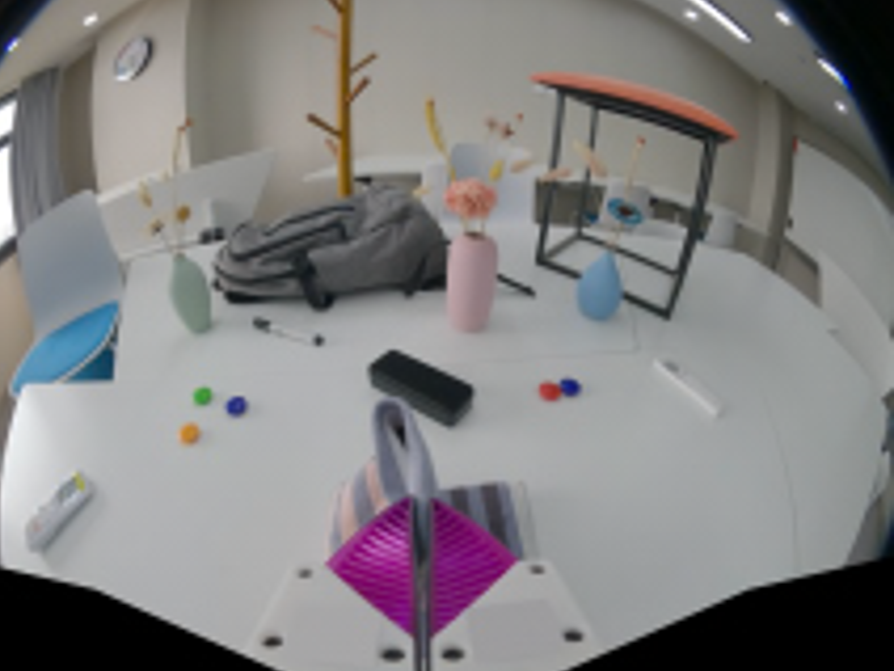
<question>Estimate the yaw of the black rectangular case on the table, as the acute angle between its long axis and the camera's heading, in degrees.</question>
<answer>59 degrees</answer>
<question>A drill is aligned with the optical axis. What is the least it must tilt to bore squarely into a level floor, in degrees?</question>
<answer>56 degrees</answer>
